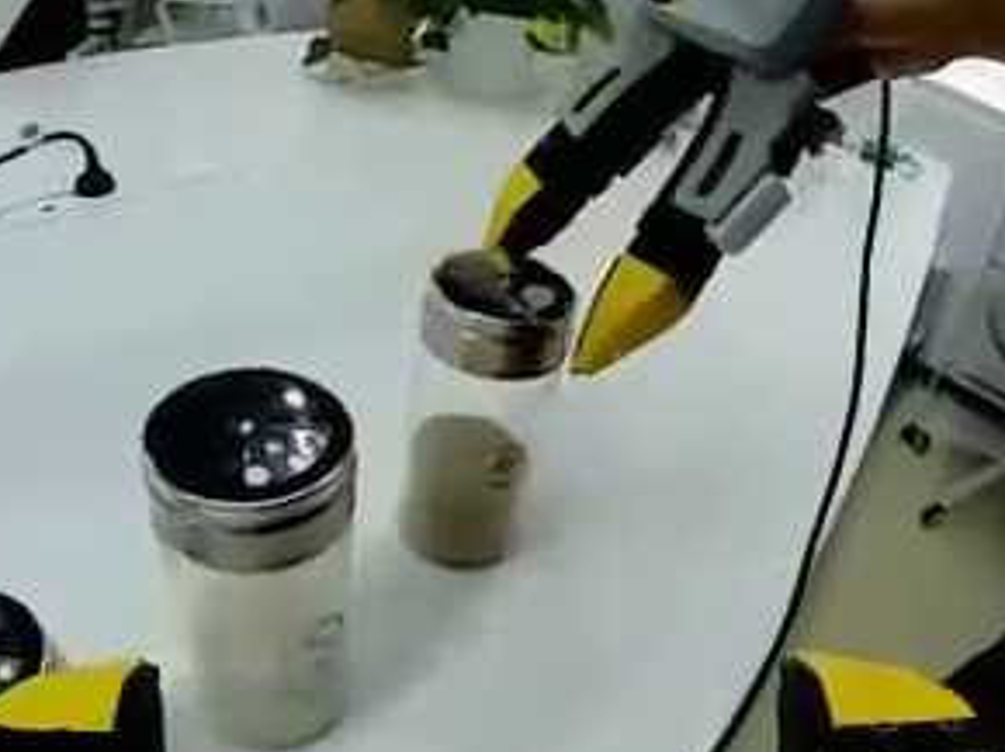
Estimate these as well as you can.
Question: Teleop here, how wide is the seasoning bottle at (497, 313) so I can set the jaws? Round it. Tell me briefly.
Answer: A gripper closing on the seasoning bottle at (497, 313) needs an opening of about 2 in.

